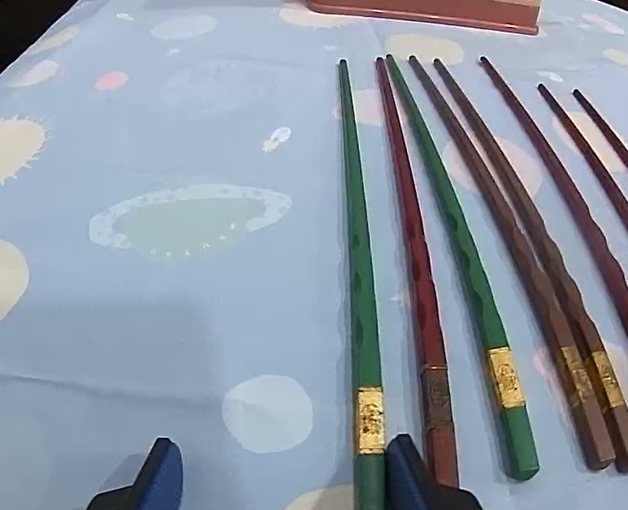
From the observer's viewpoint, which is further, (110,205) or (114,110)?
(114,110)

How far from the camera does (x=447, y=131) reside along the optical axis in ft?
0.744

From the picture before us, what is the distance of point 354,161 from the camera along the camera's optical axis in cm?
20.3

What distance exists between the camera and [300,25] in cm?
30.9

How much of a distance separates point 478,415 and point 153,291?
0.349 feet

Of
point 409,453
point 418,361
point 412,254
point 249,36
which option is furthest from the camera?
point 249,36

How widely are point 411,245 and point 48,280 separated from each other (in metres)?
0.127

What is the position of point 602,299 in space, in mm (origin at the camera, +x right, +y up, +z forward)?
(107, -13, 162)

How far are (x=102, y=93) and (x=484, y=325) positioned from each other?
22.0cm

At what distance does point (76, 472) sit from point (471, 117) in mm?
225

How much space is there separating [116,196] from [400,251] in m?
0.111

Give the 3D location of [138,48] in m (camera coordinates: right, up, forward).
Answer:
(-0.108, 0.134, 0.284)

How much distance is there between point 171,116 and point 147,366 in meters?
0.135

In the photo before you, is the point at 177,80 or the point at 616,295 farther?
the point at 177,80

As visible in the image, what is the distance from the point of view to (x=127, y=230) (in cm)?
17.3

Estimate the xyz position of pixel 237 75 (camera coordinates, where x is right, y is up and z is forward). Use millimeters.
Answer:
(-40, 98, 256)

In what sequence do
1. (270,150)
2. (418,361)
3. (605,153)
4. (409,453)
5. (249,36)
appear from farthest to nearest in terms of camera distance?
(249,36)
(605,153)
(270,150)
(418,361)
(409,453)

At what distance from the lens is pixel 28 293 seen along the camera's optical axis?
15.2 cm

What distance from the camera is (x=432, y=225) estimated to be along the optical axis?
18.2 centimetres

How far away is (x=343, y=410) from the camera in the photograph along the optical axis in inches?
5.14

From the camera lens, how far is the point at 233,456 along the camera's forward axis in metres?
0.120

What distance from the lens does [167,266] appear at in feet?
0.532

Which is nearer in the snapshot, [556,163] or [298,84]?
[556,163]
